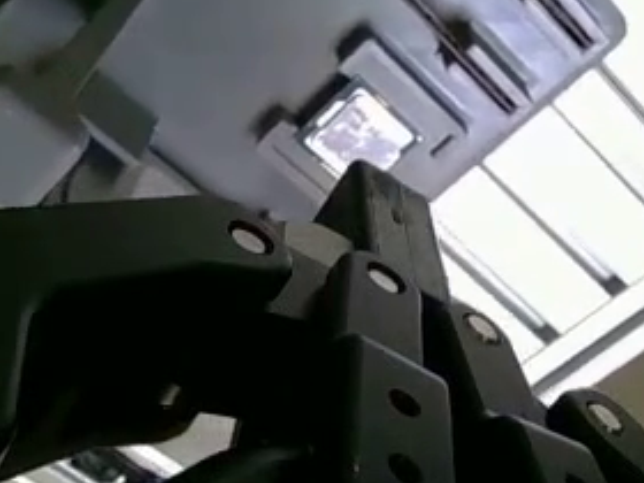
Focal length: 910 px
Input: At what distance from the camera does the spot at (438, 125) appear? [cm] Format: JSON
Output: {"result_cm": 36.1}
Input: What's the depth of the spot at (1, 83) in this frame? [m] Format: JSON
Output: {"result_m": 0.221}
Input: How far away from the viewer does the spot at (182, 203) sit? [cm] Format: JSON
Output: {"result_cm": 11.2}
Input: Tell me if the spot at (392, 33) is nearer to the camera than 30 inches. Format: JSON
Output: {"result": true}
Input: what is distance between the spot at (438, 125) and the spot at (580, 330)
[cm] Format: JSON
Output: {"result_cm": 13.4}
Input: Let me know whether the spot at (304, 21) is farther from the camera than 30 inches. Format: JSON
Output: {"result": false}
